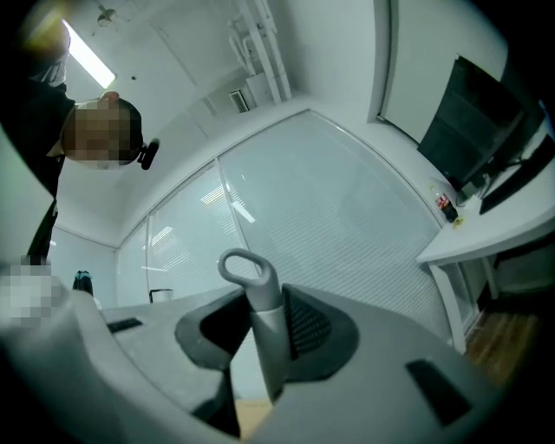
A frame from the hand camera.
### From where this photo was taken, how far away is the point at <356, 118>, in inches?
35 inches from the camera.

### What's the depth of the point at <386, 267> in this frame, in inches?
It's roughly 22 inches from the lens.

### By what amount is the point at <213, 171> deeper than the point at <212, 266>, in inches?
That's about 13 inches.

